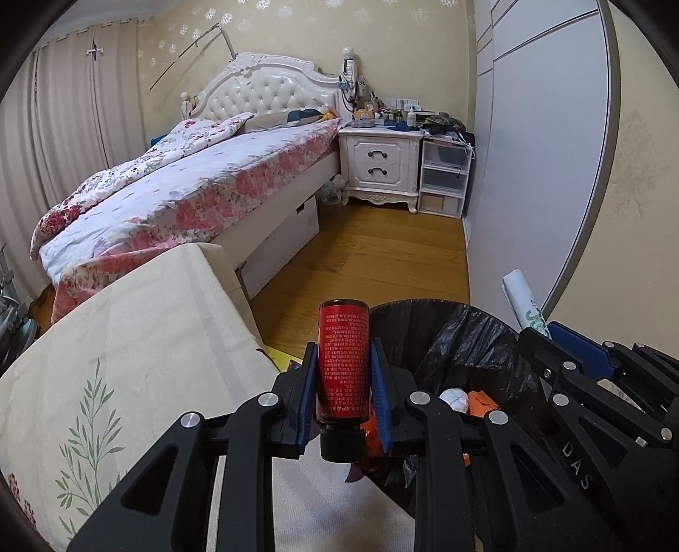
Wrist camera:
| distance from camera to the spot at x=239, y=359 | 178 millimeters |
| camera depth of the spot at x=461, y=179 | 1477 millimeters |
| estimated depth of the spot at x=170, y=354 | 181 millimeters |
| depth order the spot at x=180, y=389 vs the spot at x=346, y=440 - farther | the spot at x=180, y=389 |
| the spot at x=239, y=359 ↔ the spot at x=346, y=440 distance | 118 millimeters |
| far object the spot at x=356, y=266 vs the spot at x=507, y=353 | the spot at x=356, y=266 |
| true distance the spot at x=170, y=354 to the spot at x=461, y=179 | 1753 millimeters |
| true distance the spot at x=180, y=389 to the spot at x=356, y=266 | 1170 millimeters |
